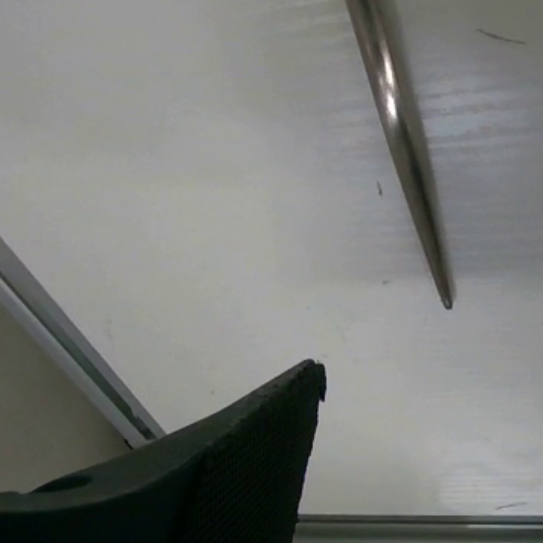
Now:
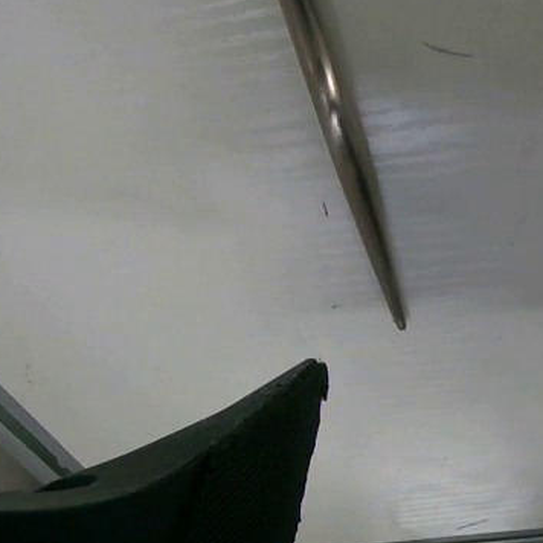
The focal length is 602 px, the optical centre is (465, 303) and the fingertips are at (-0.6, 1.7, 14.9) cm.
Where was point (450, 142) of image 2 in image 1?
[502, 128]
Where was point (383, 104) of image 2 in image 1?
[437, 88]
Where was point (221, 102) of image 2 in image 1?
[285, 82]
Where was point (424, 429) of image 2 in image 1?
[468, 408]
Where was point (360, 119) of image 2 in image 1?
[415, 102]
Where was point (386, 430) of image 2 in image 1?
[431, 407]
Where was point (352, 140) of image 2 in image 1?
[407, 124]
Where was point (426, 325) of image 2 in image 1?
[473, 305]
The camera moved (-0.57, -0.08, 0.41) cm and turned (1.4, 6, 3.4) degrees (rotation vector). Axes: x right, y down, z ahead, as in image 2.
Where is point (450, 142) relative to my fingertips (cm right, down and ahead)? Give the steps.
In image 1: (502, 128)
Lens distortion: small
Without the rotation = (502, 128) rotated by (-1.4, -6, -3.4) degrees = (429, 144)
Shift in x = 429 - 450 = -21 px
Pixels from centre = 429 - 465 = -36 px
Depth = (focal length · move right - pixels from centre · move ahead) / shift = (602 · (-0.57) - (-36) · 0.41) / (-21) = (-343.14 - (-14.76)) / (-21) = -328.38 / (-21) = 15.6 cm
Right of the camera = (x - centre x) · depth / focal length = (450 - 465) · 15.6 / 602 = -0.4 cm
Down from the camera = (y - centre y) · depth / focal length = (142 - 303) · 15.6 / 602 = -4.2 cm
From the fingertips = (right, down, depth) - fingertips = (-0.4, -4.2, 15.6) - (-0.6, 1.7, 14.9) = (0.2, -5.9, 0.7) cm
Between the fingers? no
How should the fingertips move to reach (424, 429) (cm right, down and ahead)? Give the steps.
In image 1: (468, 408)
Lens distortion: small
Without the rotation = (468, 408) rotated by (-1.4, -6, -3.4) degrees = (411, 425)
Shift in x = 411 - 424 = -13 px
Pixels from centre = 411 - 465 = -54 px
Depth = (focal length · move right - pixels from centre · move ahead) / shift = (602 · (-0.57) - (-54) · 0.41) / (-13) = (-343.14 - (-22.14)) / (-13) = -321 / (-13) = 24.7 cm
Right of the camera = (x - centre x) · depth / focal length = (424 - 465) · 24.7 / 602 = -1.7 cm
Down from the camera = (y - centre y) · depth / focal length = (429 - 303) · 24.7 / 602 = 5.2 cm
From the fingertips = (right, down, depth) - fingertips = (-1.7, 5.2, 24.7) - (-0.6, 1.7, 14.9) = (-1.1, 3.5, 9.8) cm
Between the fingers? no
